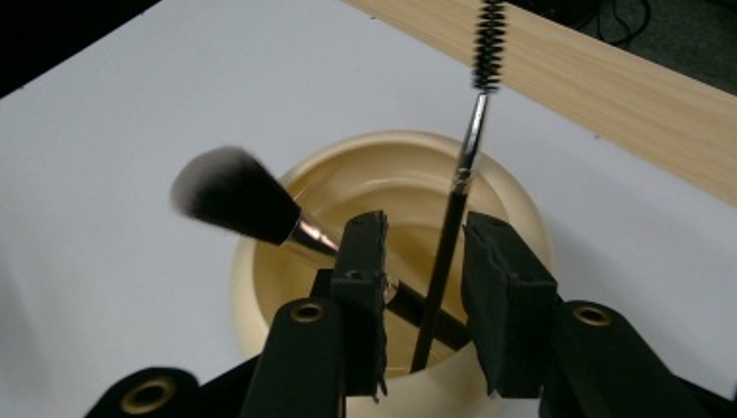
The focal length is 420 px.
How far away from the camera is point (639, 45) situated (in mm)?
1276

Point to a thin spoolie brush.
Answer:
[490,31]

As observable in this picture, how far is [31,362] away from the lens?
24.5 centimetres

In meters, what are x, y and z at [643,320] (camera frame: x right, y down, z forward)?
(0.127, 0.052, 0.188)

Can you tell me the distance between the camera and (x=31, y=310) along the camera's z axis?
0.868ft

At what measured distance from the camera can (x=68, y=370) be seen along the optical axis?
9.36 inches

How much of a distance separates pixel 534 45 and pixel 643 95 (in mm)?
89

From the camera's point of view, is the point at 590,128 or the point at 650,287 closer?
the point at 650,287

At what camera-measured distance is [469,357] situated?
0.104 meters

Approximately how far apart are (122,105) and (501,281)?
37.3 centimetres

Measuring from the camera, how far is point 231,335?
22.7 cm

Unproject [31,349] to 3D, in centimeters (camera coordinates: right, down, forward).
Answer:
(-19.7, 8.2, 25.0)

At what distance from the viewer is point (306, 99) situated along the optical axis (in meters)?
0.310

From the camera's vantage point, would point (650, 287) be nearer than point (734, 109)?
Yes

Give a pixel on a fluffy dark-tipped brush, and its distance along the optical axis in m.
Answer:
[235, 194], 0.117 m

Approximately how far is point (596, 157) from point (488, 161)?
0.143 metres

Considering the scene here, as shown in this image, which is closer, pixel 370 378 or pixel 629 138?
pixel 370 378

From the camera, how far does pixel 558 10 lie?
131.0 centimetres

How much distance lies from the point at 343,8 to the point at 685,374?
34.2cm
